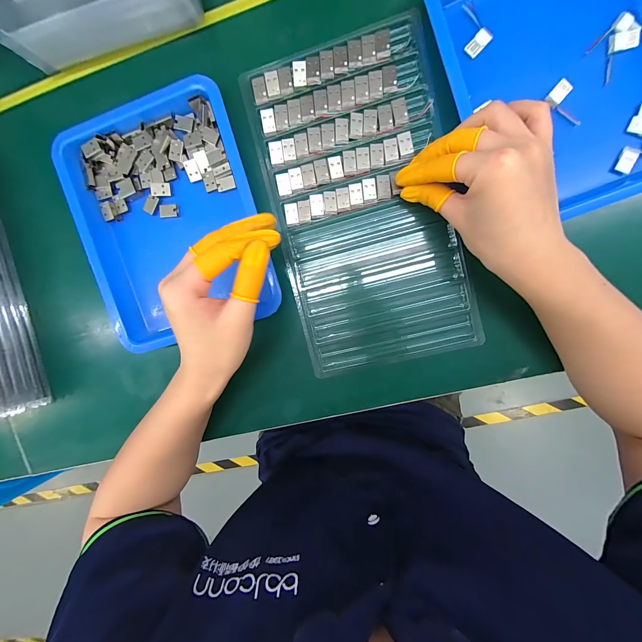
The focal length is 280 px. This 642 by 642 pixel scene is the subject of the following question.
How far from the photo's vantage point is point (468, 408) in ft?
3.423

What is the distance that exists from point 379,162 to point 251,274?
15.9 cm

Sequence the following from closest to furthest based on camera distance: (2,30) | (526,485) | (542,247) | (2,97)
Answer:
(542,247)
(2,30)
(2,97)
(526,485)

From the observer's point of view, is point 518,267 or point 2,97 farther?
point 2,97

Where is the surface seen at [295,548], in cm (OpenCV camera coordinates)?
(-2.1, 18.2, 22.3)

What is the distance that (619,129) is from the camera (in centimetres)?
23.1

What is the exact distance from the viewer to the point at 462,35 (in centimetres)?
23.2

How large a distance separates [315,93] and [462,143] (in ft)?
0.457

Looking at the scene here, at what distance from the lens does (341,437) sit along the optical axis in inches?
14.57

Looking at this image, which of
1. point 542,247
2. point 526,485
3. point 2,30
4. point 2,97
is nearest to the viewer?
point 542,247

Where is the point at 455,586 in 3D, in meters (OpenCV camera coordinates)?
(0.081, 0.161, 0.169)

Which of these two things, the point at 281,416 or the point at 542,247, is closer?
the point at 542,247

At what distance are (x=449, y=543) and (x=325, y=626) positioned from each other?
0.104 meters

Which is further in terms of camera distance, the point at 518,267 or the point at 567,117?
the point at 567,117

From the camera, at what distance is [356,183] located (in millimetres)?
254

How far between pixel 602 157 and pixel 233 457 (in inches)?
52.73

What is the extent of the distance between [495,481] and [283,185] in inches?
62.15

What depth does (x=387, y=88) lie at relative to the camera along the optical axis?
24.1 cm

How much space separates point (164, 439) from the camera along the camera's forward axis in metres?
0.247

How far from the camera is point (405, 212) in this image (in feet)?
0.844

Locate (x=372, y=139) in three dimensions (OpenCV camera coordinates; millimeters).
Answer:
(46, -162, 249)

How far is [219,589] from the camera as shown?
203 mm

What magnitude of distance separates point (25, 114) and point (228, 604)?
1.595 ft
